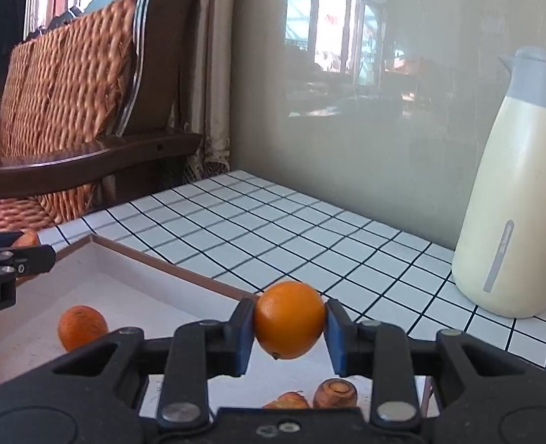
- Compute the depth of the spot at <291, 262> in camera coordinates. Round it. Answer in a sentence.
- It's 0.42 m away.
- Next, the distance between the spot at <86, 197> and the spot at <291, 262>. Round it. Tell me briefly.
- Around 0.46 m.
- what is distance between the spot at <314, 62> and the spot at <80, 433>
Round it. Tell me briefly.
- Close to 0.61 m.
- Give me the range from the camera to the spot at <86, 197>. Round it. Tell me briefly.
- About 0.66 m from the camera.
